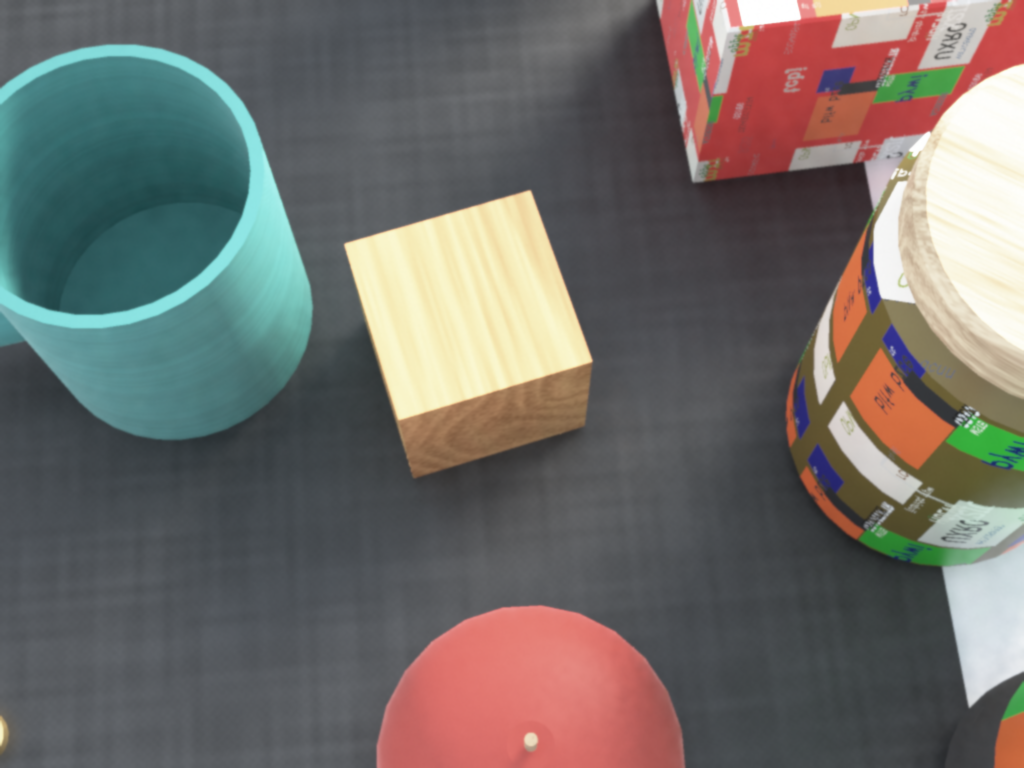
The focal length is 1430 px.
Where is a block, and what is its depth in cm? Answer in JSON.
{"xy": [472, 332], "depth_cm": 33.4}
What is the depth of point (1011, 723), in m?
0.300
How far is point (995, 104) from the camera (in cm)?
26.4
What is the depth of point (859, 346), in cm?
29.3
